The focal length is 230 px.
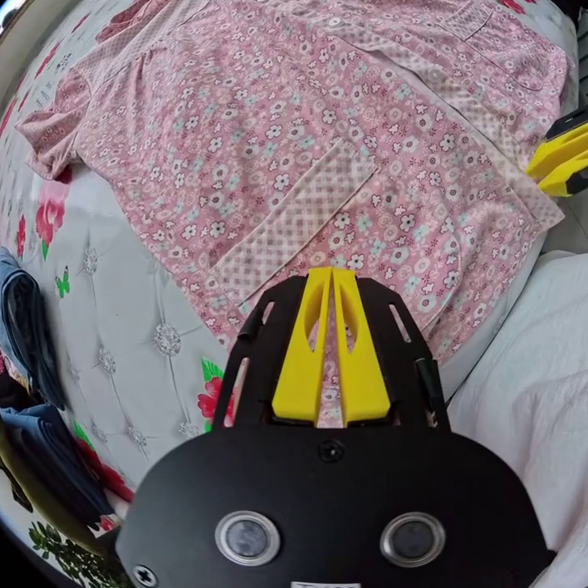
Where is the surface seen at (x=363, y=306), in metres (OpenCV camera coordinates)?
(0.028, 0.005, 0.093)

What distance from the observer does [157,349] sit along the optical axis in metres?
0.203

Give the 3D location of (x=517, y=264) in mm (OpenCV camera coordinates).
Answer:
(186, -21, 136)

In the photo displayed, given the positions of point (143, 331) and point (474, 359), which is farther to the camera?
point (143, 331)

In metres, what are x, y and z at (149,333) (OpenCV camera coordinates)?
(-0.138, 0.039, 0.202)

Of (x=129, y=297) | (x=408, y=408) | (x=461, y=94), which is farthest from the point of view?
(x=129, y=297)

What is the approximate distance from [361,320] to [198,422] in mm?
212

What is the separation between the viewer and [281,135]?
151mm

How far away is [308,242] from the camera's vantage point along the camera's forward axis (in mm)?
160

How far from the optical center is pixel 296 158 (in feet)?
0.500

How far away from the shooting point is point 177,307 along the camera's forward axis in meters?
0.191

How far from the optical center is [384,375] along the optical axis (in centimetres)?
6.9

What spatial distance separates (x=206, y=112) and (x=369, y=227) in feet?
0.550

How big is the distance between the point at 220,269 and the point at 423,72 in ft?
0.770

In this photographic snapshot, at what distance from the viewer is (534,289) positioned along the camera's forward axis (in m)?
0.132

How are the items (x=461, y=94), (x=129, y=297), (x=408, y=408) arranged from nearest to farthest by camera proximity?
(x=408, y=408) → (x=461, y=94) → (x=129, y=297)

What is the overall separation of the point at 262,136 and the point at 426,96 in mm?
140

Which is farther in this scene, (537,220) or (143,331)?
(143,331)

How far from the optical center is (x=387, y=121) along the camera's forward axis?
139 mm

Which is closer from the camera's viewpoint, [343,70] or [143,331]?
[343,70]

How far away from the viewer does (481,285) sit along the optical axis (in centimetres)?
14.4

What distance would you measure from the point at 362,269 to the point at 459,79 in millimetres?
196

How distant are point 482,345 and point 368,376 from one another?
161 mm
